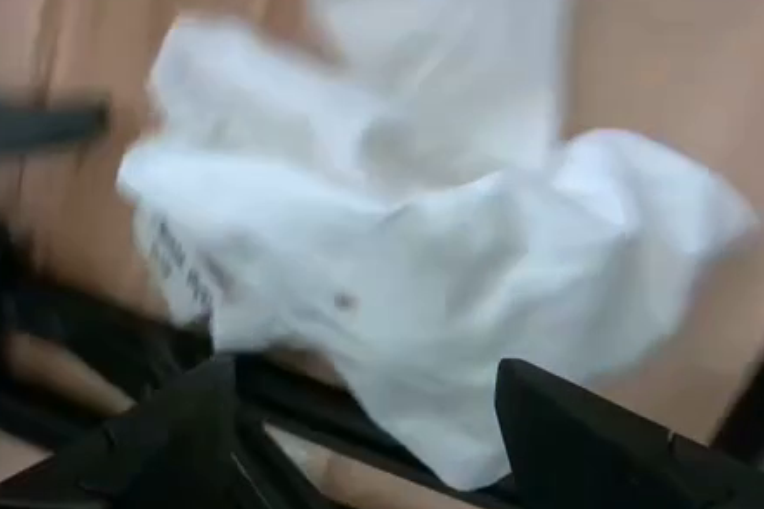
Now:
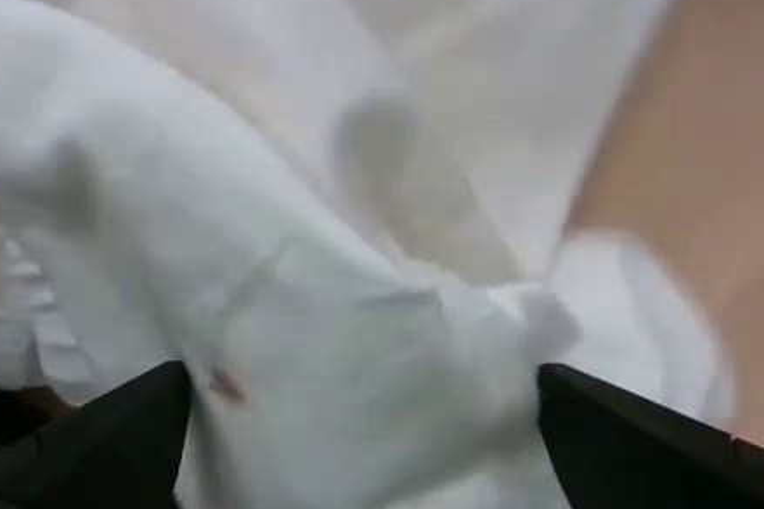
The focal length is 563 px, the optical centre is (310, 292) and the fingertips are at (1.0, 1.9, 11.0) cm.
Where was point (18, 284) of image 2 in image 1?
[243, 289]
